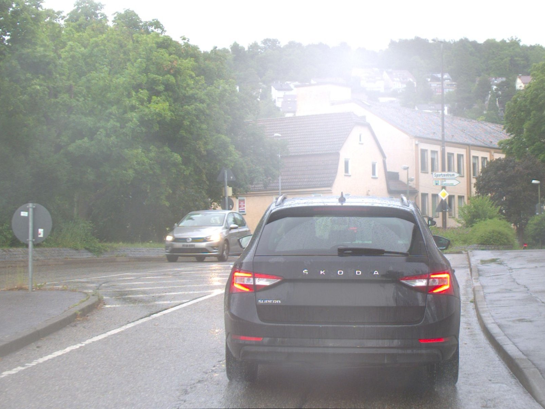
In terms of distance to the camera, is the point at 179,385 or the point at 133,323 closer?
the point at 179,385

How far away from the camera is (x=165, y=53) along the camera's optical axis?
40442mm

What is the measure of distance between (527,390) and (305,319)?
7.15 feet

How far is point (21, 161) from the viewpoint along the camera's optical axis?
29.8m

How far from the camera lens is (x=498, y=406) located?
325 inches

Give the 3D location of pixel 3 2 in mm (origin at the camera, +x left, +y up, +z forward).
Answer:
(6348, 4727, 27467)

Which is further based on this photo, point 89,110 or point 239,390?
point 89,110

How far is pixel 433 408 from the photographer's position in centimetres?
771

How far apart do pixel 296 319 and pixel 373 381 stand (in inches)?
25.6

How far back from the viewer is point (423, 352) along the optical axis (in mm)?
7634

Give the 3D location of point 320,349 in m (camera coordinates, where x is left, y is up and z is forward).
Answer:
(-0.32, -0.95, 7.72)

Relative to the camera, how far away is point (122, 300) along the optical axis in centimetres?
1630

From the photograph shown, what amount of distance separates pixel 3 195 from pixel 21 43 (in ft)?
13.1

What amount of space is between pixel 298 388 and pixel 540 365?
2.62m

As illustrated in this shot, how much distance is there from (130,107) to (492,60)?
18.5 m

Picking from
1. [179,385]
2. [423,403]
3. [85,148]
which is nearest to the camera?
[423,403]

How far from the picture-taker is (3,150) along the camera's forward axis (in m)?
29.8

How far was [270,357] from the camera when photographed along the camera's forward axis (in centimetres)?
774

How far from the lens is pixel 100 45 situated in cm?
4252

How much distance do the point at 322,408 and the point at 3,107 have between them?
2406 cm

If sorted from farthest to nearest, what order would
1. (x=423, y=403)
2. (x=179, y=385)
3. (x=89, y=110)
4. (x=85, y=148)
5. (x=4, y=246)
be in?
(x=89, y=110) > (x=85, y=148) > (x=4, y=246) > (x=179, y=385) > (x=423, y=403)

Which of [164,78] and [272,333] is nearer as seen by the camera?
[272,333]

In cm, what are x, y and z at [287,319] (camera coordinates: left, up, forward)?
(-10, -76, 779)
